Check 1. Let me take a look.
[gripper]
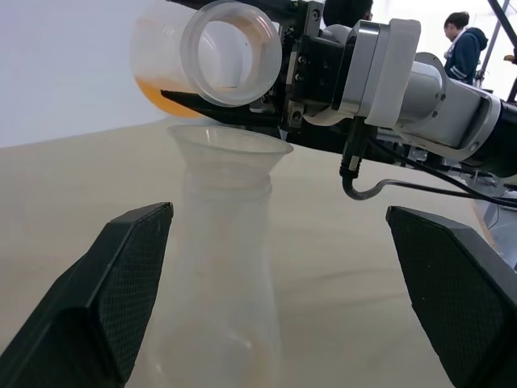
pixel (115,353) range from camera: 0.06 m
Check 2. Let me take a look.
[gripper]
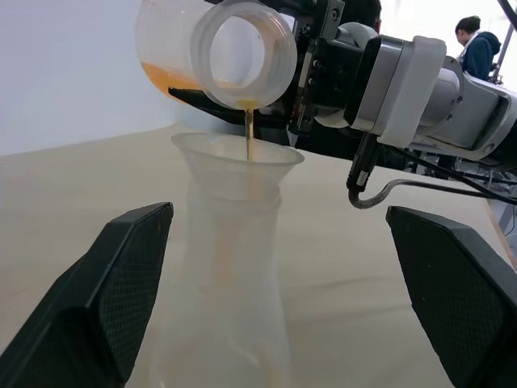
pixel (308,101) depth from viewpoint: 0.18 m
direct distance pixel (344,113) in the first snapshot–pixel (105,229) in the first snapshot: 0.16 m
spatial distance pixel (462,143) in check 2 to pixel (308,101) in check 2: 0.13 m
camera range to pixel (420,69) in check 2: 0.16 m
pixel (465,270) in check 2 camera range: 0.07 m
